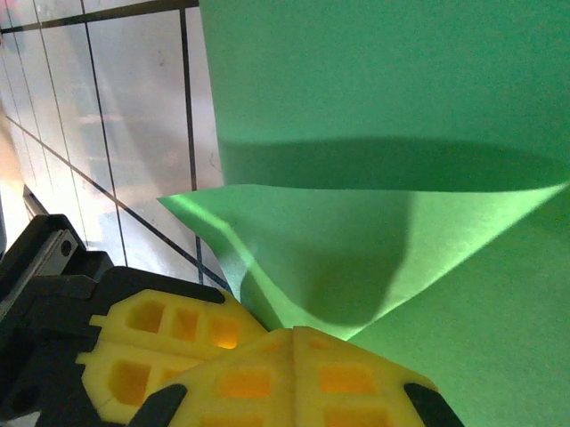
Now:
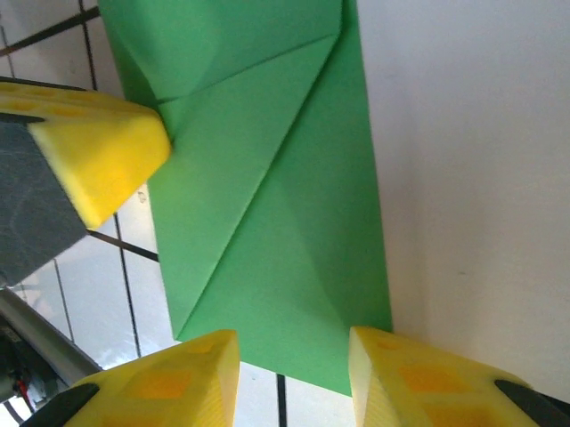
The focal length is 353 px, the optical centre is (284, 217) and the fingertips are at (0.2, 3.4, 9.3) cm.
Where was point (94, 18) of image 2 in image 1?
[194, 7]
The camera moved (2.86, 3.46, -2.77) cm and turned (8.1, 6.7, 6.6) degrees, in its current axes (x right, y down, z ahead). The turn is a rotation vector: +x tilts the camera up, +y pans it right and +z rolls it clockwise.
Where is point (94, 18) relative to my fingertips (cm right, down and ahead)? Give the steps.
In image 1: (194, 7)
Lens distortion: small
Corrected for the turn = (194, 7) rotated by (-8.1, -6.7, -6.6) degrees = (136, 76)
Parallax in y = 76 - 18 = 58 px
Pixels from centre = 76 - 217 = -141 px
Depth = (focal length × move down - pixels from centre × move ahead) / parallax = (353 × 3.46 - (-141) × (-2.77)) / 58 = (1221.38 - 390.57) / 58 = 830.81 / 58 = 14.3 cm
Right of the camera ≈ -7.8 cm
Down from the camera ≈ -8.2 cm
Offset = (right, down, depth) - fingertips = (-7.8, -8.2, 14.3) - (0.2, 3.4, 9.3) = (-8.0, -11.6, 5.0) cm
Between the fingers? no
